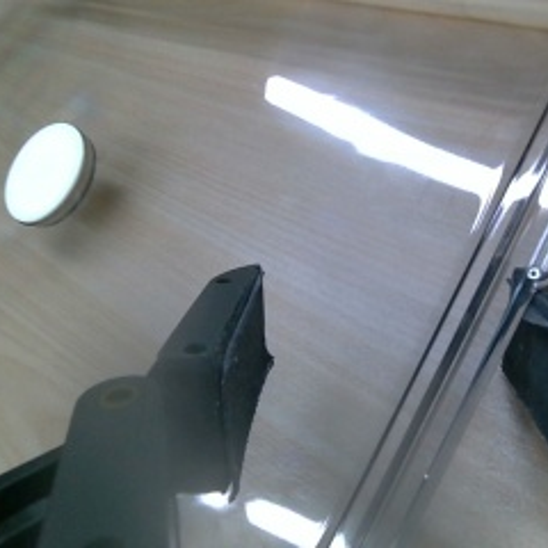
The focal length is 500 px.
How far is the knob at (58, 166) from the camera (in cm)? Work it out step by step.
Actual size ≈ 3.7 cm
Opposite edges: (10, 215), (87, 138)
Apparent size = √((87 − 10)² + (215 − 138)²) = 109 px
Depth = focal length × actual size ÷ apparent size = 500 × 3.7 ÷ 109 = 17.0 cm
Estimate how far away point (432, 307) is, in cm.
12.1
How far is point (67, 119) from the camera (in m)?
0.206
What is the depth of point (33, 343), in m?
0.159
